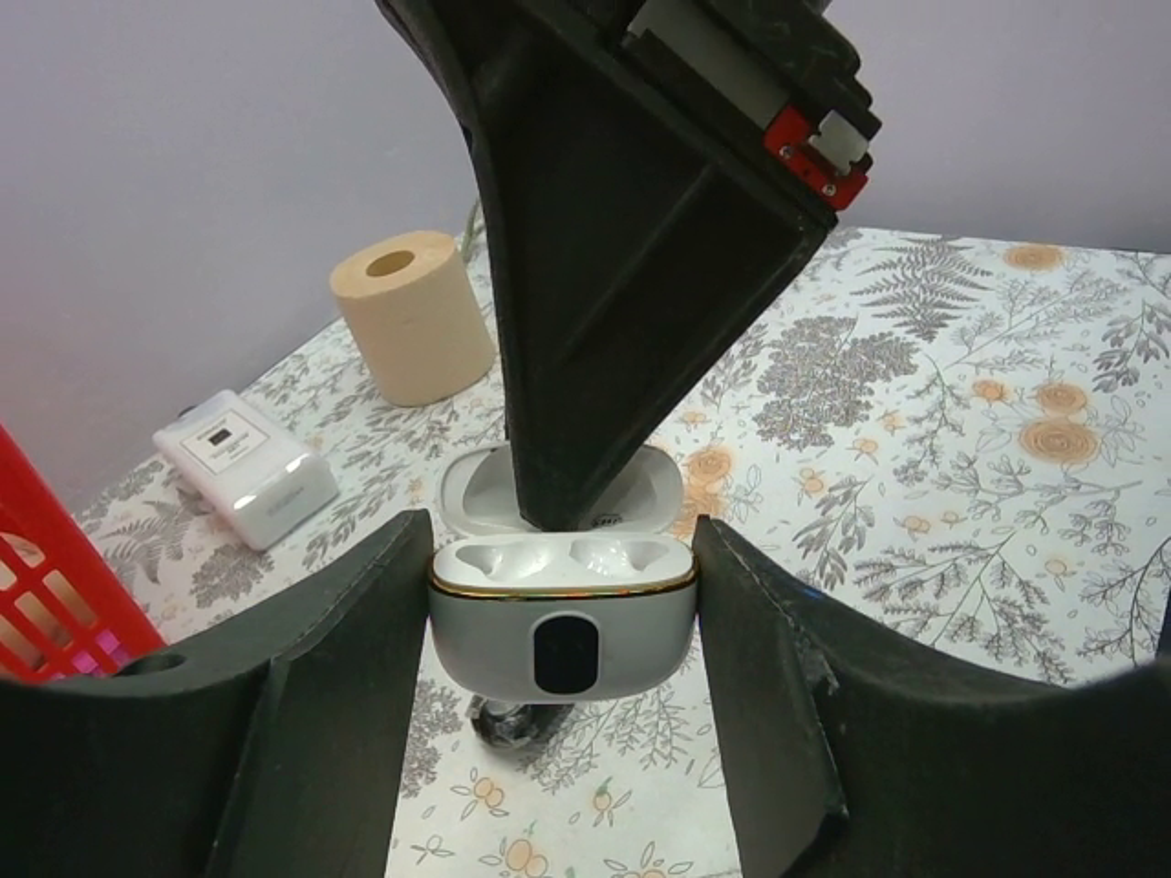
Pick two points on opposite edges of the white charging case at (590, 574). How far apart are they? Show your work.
Physical size ≈ 4.9 cm
Edge pixels: (432, 574), (694, 574)
Size in pixels = 694 − 432 = 262 px
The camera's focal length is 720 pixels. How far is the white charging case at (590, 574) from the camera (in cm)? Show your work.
Depth = focal length × physical size ÷ size in pixels = 720 × 4.9 ÷ 262 = 13.5 cm
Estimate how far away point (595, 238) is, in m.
0.13
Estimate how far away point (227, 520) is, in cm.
49.1
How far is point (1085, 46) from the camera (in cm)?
51.6
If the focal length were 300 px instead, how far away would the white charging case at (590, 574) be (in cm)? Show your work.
Depth = focal length × physical size ÷ size in pixels = 300 × 4.9 ÷ 262 = 5.6 cm
